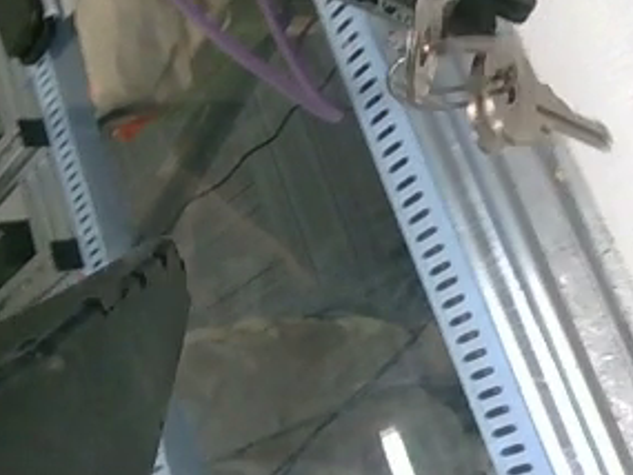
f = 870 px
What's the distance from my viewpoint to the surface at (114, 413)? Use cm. Approx. 12.1cm.
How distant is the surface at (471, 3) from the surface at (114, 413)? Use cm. Approx. 8.6cm.
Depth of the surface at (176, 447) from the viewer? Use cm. Approx. 74.2cm.
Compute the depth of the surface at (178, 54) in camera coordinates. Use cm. Approx. 93.8cm.
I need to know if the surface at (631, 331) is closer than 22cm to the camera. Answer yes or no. No.
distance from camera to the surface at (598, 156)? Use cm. Approx. 41.6cm.
